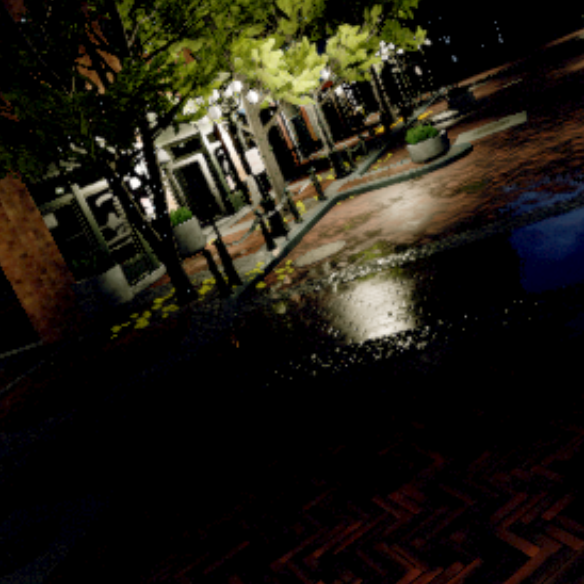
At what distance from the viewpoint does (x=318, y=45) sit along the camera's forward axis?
22945mm

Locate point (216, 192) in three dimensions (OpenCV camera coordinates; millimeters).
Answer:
(-2278, -3214, 21504)

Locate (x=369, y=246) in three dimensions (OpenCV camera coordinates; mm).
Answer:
(1366, -827, 11453)

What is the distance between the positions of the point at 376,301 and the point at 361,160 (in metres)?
14.7

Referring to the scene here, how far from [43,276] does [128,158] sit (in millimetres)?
3575

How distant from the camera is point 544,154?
494 inches

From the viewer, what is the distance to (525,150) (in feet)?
44.9

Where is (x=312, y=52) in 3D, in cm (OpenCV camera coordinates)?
(56, -595, 1647)

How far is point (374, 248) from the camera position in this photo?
11194 mm

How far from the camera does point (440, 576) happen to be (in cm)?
373

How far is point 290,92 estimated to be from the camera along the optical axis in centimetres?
1612

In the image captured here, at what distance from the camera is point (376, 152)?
23.2 metres

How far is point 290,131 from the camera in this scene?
3205cm

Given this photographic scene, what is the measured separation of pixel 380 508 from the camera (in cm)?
453

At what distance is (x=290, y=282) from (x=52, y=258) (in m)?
5.66
